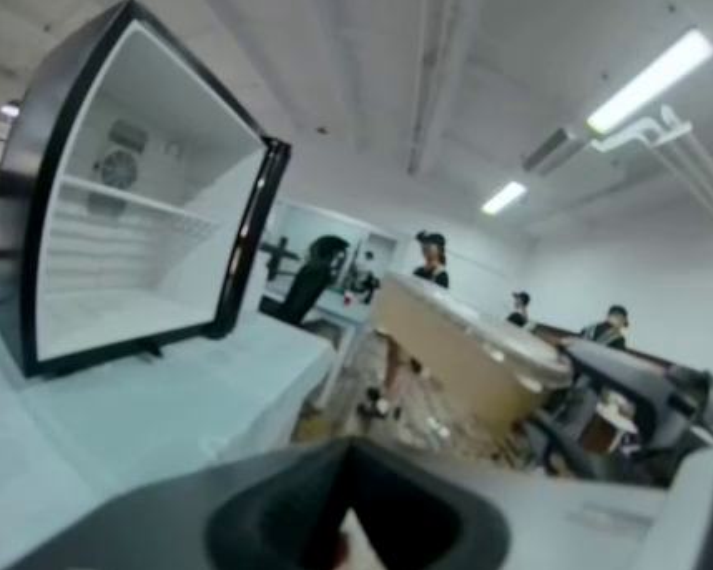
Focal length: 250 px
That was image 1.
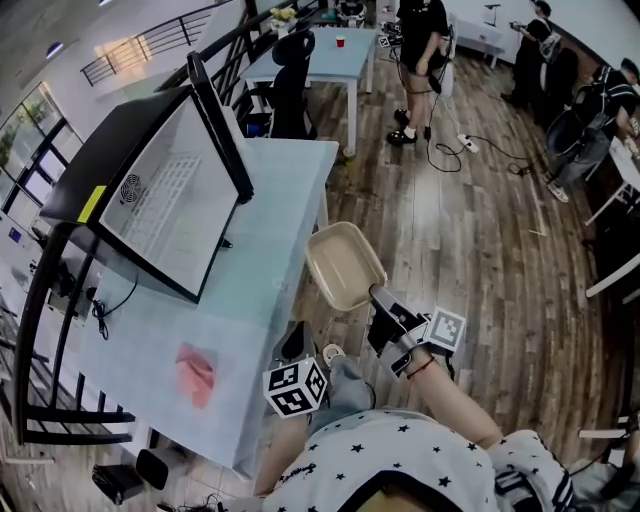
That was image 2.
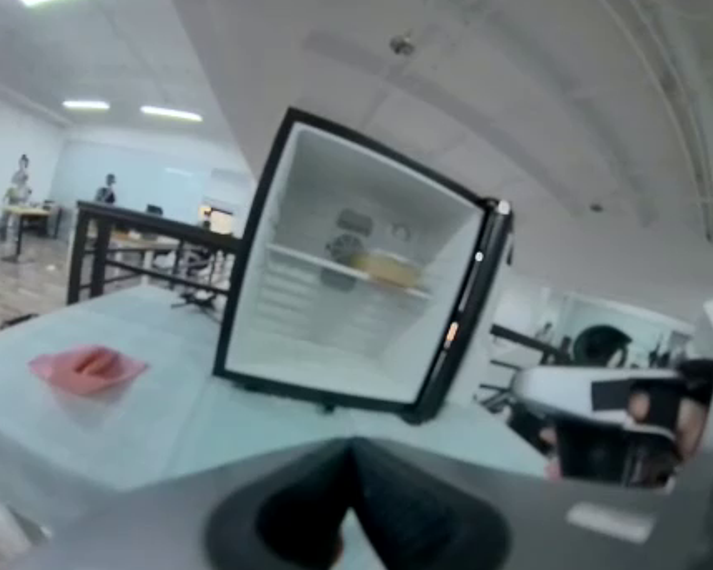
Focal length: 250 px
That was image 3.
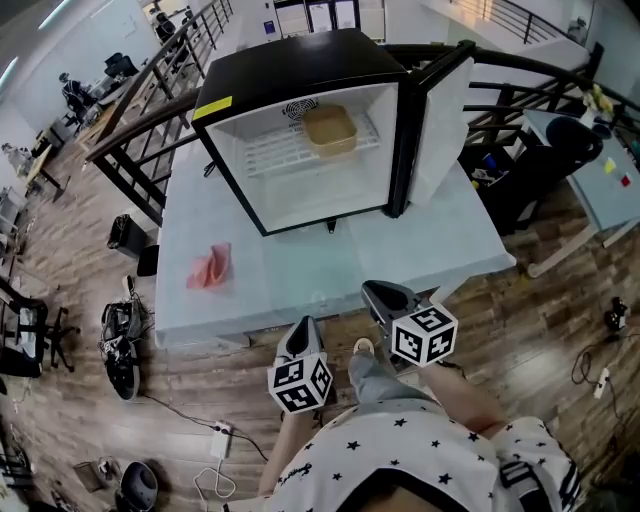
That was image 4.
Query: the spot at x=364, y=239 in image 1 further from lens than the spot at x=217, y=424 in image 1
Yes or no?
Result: Yes.
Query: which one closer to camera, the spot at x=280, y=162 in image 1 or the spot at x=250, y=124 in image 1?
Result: The spot at x=250, y=124 in image 1.
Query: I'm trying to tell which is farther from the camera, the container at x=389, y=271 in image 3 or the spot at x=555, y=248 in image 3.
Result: The spot at x=555, y=248 in image 3.
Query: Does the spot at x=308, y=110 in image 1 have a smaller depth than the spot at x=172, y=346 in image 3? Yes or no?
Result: No.
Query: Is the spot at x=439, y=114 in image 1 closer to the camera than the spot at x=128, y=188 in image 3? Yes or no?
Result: Yes.
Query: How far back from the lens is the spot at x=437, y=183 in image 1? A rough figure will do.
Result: About 4.6 meters.
